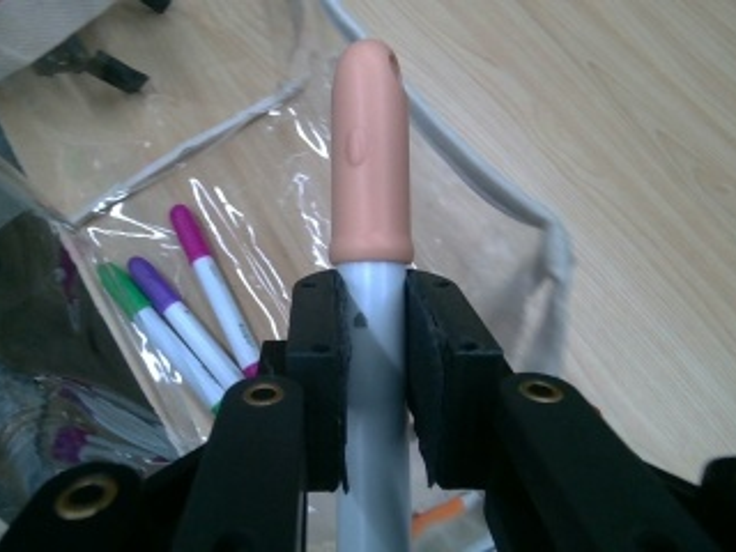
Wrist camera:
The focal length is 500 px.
How far is the peach-capped marker at <371, 148> from the surface at <504, 507>? Answer: 7.8 centimeters
In this image, is the peach-capped marker at <371, 148> over 17 centimeters away from the camera? True or false? Answer: false
Estimate the camera's range to the surface at <265, 415>. Answer: 6.8 centimeters
Can you measure the surface at <24, 387> to the surface at <359, 530>? Answer: 33.4 centimeters
The surface at <297, 277> or the surface at <504, 507>, which one's closer? Answer: the surface at <504, 507>
Depth ordering question: the surface at <127, 231> in front of the surface at <359, 530> relative to the camera? True or false? Answer: false
How much distance separates the camera from the surface at <681, 293>? Answer: 35.5 centimeters
